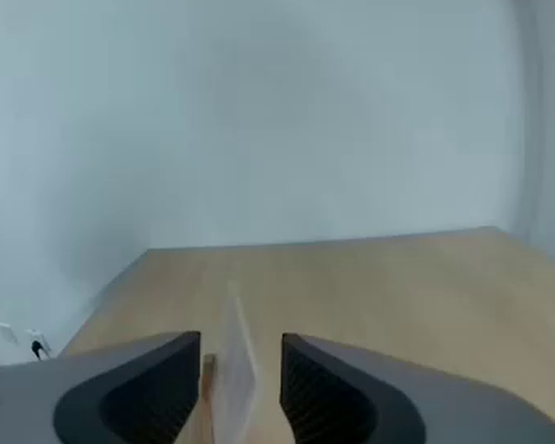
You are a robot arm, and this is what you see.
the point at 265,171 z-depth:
20.3in.
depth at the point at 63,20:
13.5in.
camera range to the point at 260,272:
17.9in.
